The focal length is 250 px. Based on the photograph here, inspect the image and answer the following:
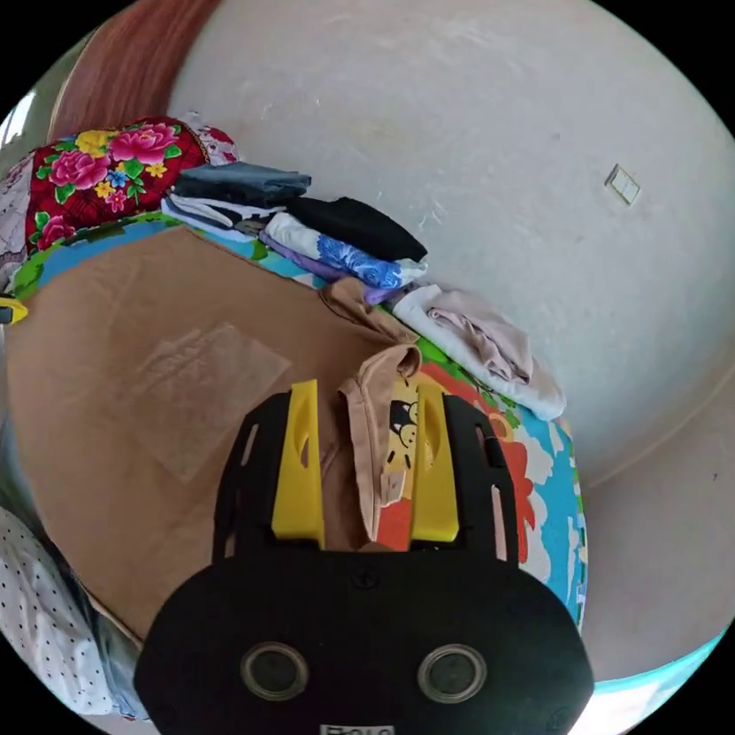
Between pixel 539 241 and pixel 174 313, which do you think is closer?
pixel 174 313

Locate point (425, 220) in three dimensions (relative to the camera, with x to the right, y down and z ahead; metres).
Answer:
(0.193, -0.491, 0.745)

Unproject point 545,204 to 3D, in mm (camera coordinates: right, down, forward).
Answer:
(547, -514, 565)

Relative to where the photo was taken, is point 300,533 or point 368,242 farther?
point 368,242

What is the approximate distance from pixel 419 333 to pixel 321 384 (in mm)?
311

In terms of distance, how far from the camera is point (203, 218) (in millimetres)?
551

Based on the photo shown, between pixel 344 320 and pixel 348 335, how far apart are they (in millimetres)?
41

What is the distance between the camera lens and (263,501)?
6.2 cm

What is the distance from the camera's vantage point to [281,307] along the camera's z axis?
44.6cm

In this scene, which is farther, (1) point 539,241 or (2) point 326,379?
(1) point 539,241

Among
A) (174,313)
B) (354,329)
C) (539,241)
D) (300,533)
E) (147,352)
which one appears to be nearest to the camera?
(300,533)

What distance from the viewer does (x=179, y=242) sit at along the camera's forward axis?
482 mm

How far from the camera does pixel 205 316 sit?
355 millimetres

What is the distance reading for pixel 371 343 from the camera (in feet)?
1.489

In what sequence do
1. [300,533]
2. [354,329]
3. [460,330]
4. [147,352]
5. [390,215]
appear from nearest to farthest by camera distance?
1. [300,533]
2. [147,352]
3. [354,329]
4. [460,330]
5. [390,215]

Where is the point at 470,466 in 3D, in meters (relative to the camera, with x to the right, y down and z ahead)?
(0.033, 0.032, 0.073)

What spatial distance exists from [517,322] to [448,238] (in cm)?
38.7

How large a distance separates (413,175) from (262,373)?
30.73 inches

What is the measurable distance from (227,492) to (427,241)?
893mm

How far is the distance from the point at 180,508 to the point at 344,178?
0.988m

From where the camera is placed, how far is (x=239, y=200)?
53.1 centimetres

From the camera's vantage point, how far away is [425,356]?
1.733 feet

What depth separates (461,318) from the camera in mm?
534
